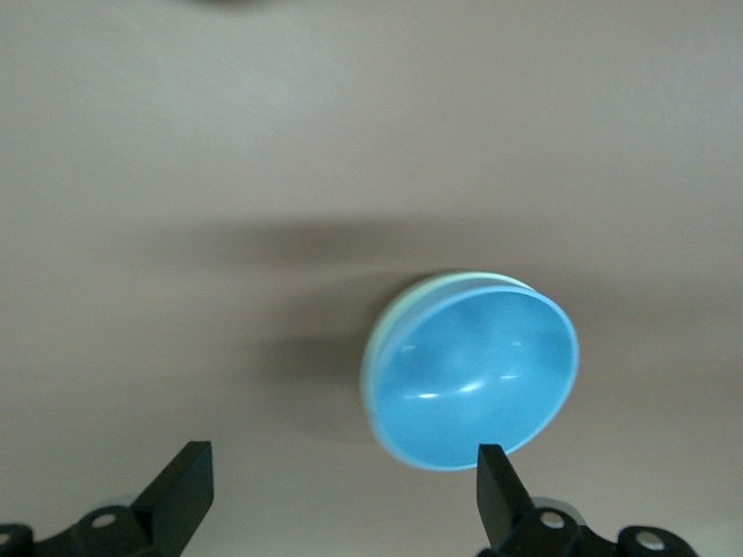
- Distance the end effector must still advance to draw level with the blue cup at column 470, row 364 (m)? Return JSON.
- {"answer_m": 0.170}
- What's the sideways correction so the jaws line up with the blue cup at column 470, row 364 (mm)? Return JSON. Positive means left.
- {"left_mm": -81}
